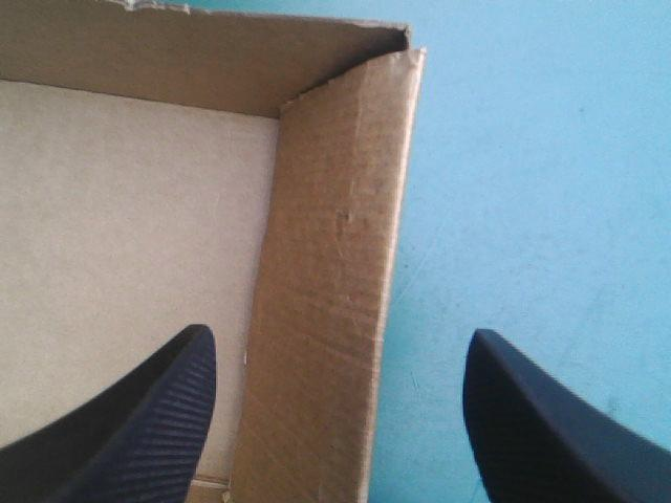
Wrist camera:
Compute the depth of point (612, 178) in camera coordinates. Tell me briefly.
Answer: Point (612, 178) lies at roughly 10 inches from the camera.
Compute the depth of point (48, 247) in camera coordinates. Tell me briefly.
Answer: Point (48, 247) lies at roughly 10 inches from the camera.
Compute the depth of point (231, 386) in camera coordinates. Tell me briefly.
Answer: Point (231, 386) lies at roughly 10 inches from the camera.
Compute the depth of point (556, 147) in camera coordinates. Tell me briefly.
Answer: Point (556, 147) lies at roughly 10 inches from the camera.
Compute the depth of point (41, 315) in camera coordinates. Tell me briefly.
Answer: Point (41, 315) lies at roughly 10 inches from the camera.
